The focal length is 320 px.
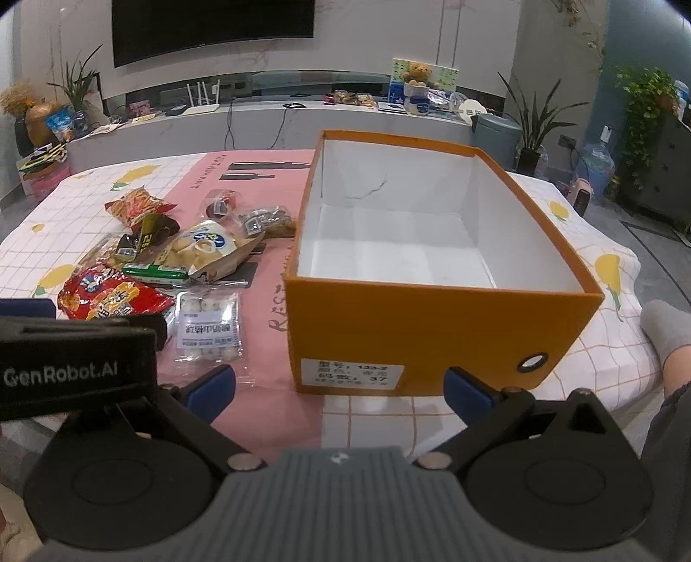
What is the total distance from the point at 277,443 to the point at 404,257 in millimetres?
246

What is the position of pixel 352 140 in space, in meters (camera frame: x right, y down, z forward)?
(0.014, -0.190, 0.378)

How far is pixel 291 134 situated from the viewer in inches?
57.16

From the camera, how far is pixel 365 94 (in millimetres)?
1553

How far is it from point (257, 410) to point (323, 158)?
309 millimetres

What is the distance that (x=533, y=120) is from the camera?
143.1 cm

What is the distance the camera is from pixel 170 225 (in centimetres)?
35.5

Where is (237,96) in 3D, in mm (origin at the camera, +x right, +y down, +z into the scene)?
(-576, -1071, 1484)

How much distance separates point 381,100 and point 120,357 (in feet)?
6.04

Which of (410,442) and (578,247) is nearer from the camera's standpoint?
(410,442)

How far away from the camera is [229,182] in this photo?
1.622 ft

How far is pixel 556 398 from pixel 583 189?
5.035 ft

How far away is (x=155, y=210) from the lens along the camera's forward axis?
389mm

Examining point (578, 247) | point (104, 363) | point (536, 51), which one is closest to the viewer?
point (104, 363)

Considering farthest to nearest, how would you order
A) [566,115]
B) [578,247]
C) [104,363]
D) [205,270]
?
1. [566,115]
2. [578,247]
3. [205,270]
4. [104,363]

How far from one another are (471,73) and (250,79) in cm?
124.2

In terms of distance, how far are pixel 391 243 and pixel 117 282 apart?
0.31 m

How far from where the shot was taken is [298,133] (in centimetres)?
145.3

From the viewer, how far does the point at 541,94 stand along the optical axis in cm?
142.6

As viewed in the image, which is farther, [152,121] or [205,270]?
[152,121]

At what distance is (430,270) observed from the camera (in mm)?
352

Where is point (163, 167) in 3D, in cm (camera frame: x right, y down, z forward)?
(-36.3, -25.1, 55.4)
